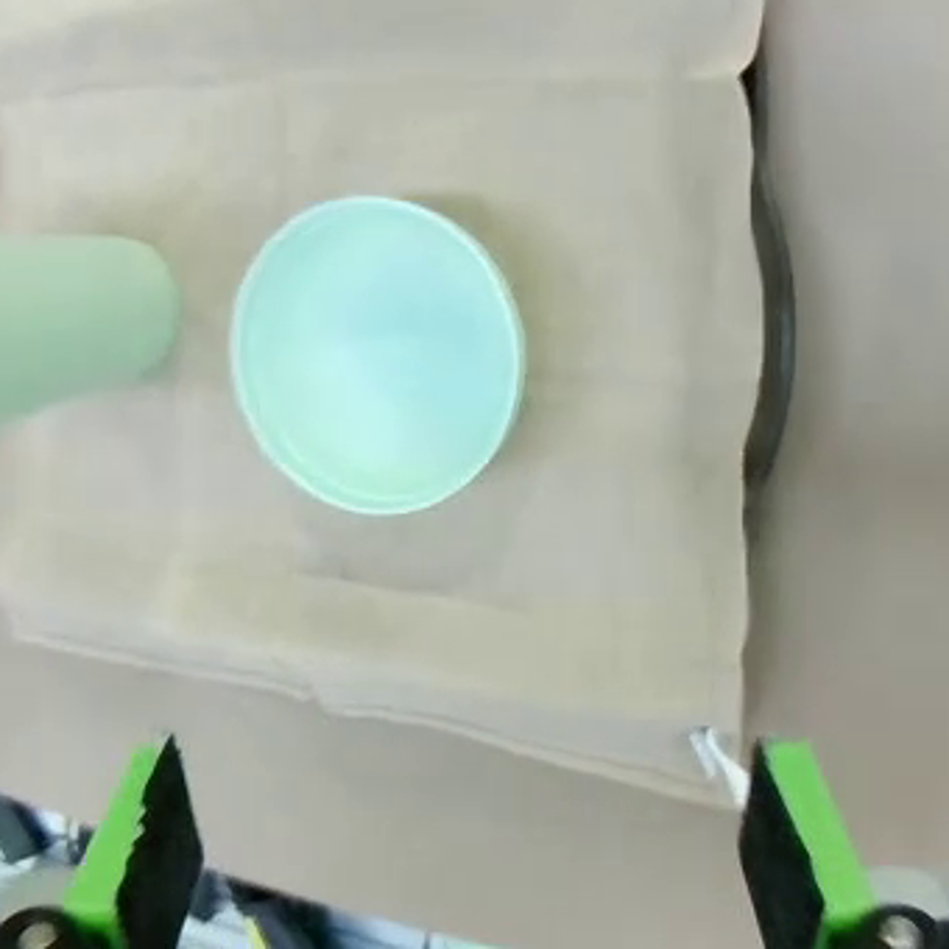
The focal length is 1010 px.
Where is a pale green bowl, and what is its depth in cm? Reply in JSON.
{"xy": [378, 336], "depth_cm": 39.2}
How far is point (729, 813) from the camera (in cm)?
40.7
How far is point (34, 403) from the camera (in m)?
0.370
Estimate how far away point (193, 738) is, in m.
0.513
